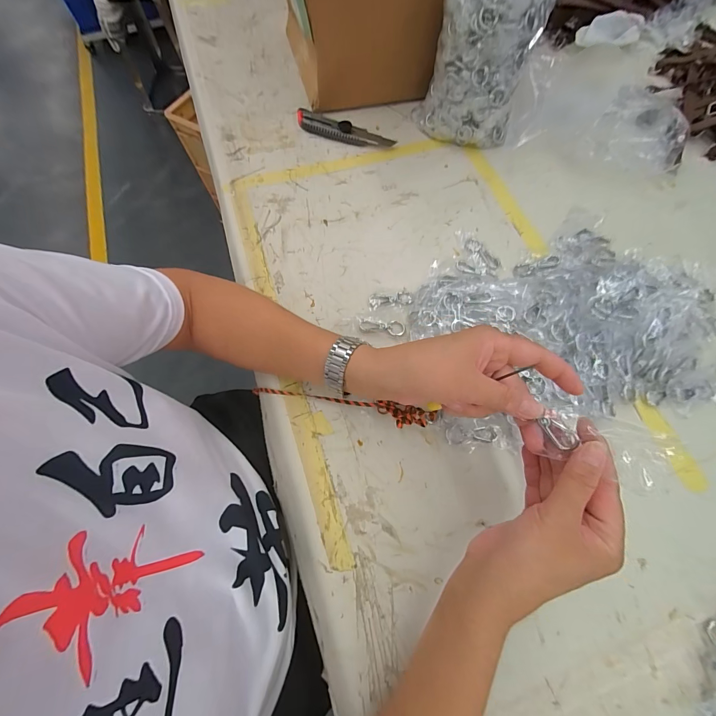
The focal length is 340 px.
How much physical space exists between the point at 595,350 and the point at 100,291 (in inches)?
19.29

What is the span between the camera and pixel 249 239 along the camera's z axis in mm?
475

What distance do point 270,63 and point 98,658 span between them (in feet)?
2.685

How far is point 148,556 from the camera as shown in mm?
223

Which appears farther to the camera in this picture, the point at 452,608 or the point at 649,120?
the point at 649,120

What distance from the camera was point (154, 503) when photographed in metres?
0.230

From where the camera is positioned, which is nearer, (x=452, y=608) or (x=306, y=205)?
(x=452, y=608)

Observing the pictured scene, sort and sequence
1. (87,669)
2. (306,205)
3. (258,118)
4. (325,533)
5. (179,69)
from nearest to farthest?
(87,669), (325,533), (306,205), (258,118), (179,69)

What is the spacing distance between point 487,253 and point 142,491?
1.546ft

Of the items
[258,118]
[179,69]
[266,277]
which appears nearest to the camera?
[266,277]

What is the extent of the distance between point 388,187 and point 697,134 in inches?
20.25

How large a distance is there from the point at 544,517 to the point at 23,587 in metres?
0.301

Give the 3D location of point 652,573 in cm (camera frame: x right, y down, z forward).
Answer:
(29.0, 21.2, 33.6)

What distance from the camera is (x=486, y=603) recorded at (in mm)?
235

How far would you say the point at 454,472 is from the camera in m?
0.367

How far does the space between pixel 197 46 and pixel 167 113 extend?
51.2cm

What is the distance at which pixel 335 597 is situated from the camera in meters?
0.319

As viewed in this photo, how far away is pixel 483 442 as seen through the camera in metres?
0.379

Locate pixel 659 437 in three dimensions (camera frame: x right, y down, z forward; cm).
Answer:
(33.5, 8.9, 37.9)

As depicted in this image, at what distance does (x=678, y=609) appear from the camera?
325mm

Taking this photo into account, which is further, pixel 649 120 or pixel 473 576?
pixel 649 120

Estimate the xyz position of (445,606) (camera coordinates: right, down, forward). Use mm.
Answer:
(67, 191, 264)

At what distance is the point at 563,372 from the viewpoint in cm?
30.2
